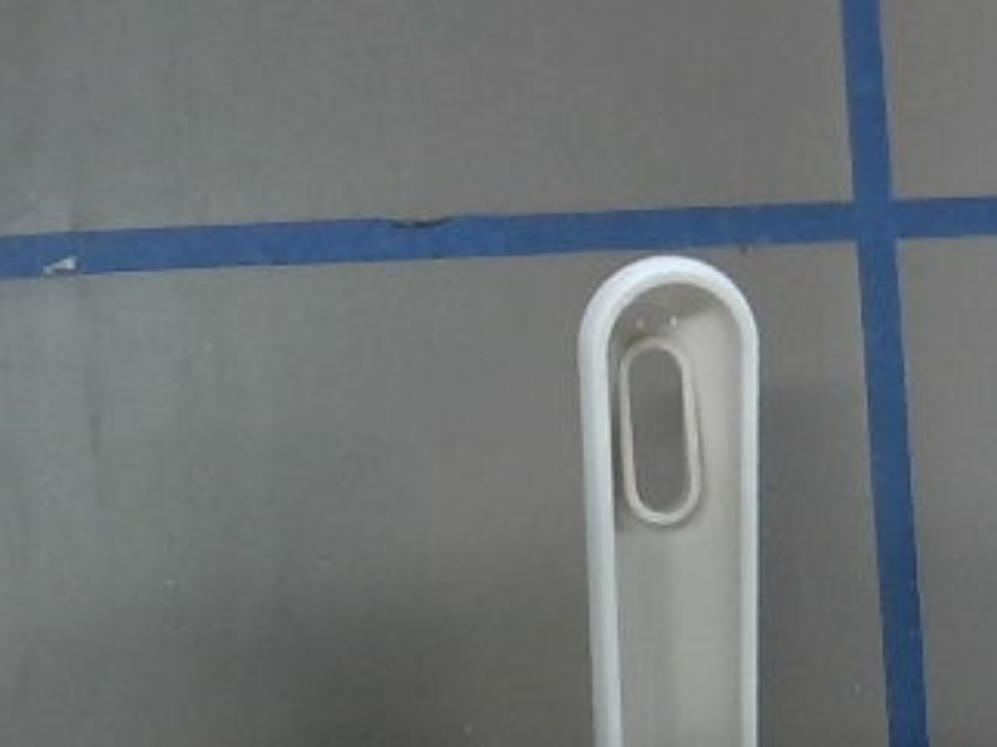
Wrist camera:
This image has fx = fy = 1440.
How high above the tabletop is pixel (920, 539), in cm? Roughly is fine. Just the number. 0
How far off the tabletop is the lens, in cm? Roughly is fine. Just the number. 34
